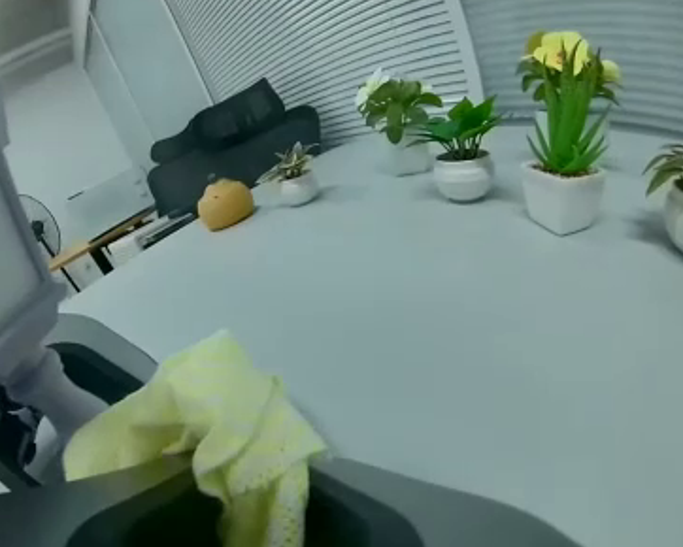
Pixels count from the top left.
Which is further into the scene, the point at (480,359) or the point at (278,85)?
1. the point at (278,85)
2. the point at (480,359)
1.

Looking at this photo, would you say the point at (227,285) is nearer to the camera than the point at (87,123)?
1. No
2. Yes
2.

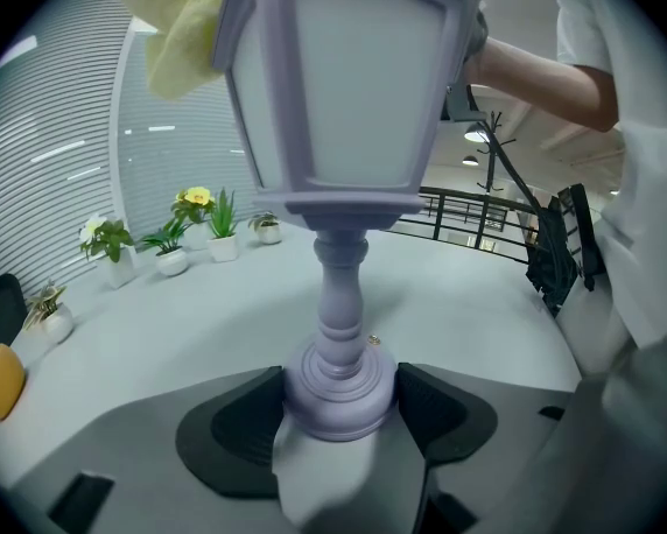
Which is further into the scene, the point at (343,386) or the lavender lantern-shaped lamp @ (341,142)?
1. the point at (343,386)
2. the lavender lantern-shaped lamp @ (341,142)
1.

Looking at this photo, would you say the point at (201,323) is nearer to the camera than the point at (204,372)?
1. No
2. Yes
1.

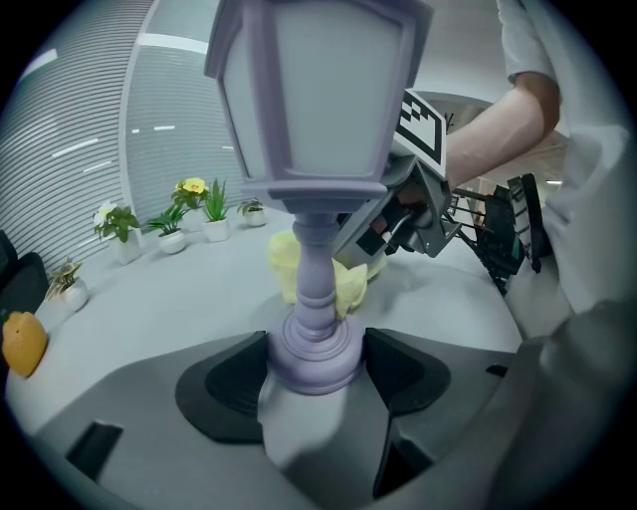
Which is further into the scene, the point at (253,238) or the stem @ (316,269)?
1. the point at (253,238)
2. the stem @ (316,269)
1.

Looking at this photo, would you say the point at (333,145) is nearer to the camera than the point at (405,280)?
1. Yes
2. No
1.

